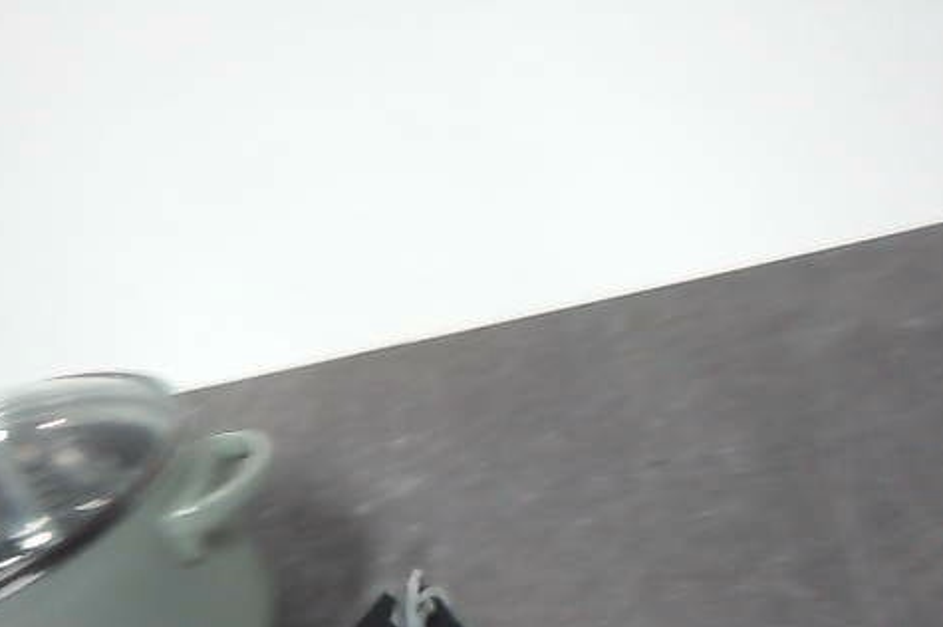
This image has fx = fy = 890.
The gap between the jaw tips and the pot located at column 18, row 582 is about 23.9cm.
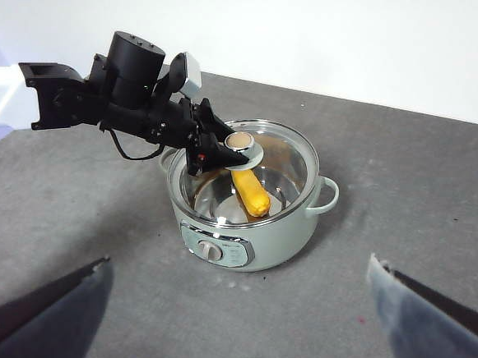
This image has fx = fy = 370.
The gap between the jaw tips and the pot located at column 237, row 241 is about 38.6cm.
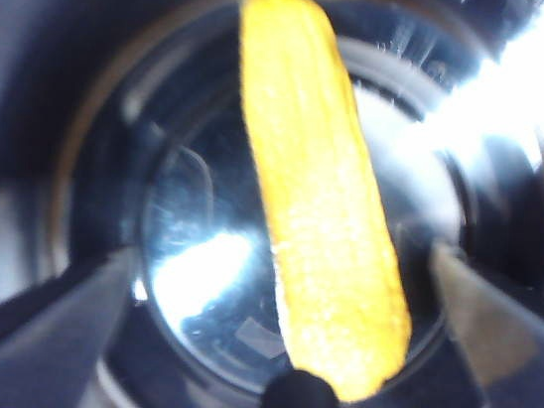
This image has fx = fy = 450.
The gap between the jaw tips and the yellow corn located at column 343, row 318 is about 2.3cm.
